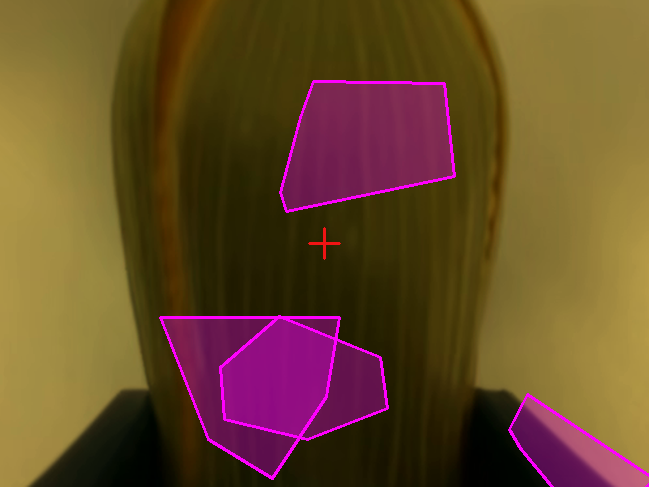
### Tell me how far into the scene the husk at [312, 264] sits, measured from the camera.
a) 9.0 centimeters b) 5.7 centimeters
a)

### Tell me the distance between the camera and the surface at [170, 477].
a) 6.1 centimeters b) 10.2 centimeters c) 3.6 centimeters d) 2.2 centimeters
b)

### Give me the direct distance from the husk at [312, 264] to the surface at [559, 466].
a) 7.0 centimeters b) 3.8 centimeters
b)

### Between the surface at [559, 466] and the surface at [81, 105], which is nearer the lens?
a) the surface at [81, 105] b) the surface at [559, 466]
b)

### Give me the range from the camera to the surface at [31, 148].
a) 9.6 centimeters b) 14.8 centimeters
b)

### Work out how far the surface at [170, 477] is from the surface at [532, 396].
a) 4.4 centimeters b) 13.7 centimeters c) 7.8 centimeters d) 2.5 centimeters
c)

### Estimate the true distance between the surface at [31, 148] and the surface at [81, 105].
1.3 centimeters

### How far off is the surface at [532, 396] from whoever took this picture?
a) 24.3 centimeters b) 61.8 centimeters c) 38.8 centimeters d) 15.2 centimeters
d)

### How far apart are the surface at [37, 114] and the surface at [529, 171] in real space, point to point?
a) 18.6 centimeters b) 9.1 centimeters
b)

